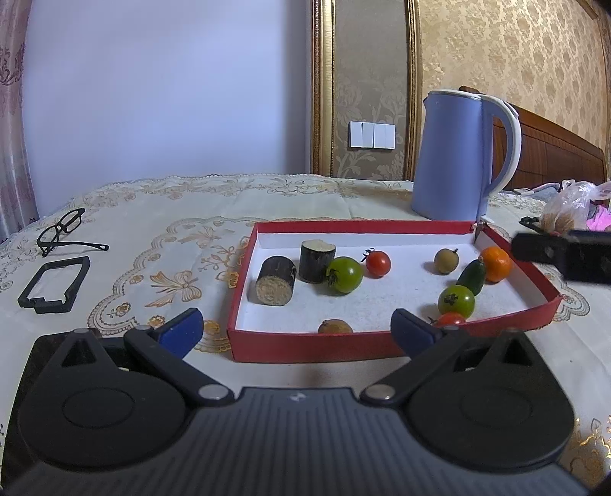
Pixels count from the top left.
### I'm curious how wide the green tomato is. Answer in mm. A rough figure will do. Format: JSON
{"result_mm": 35}

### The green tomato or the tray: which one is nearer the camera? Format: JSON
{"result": "tray"}

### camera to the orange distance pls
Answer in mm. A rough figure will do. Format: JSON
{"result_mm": 266}

